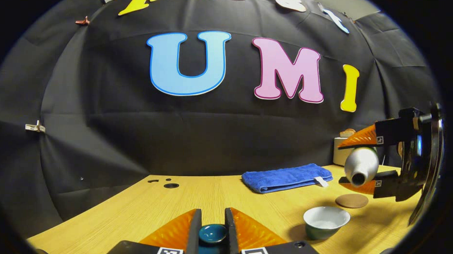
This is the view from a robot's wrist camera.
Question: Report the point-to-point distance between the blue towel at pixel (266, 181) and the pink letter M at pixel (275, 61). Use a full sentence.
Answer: In the real scene, the blue towel at pixel (266, 181) and the pink letter M at pixel (275, 61) are separated by 55.0 centimeters, point to point.

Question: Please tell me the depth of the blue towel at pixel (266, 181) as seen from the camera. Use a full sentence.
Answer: The camera sees the blue towel at pixel (266, 181) at a depth of 48.9 centimeters.

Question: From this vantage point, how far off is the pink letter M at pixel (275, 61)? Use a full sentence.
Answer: The z-distance from the camera to the pink letter M at pixel (275, 61) is 54.4 centimeters.

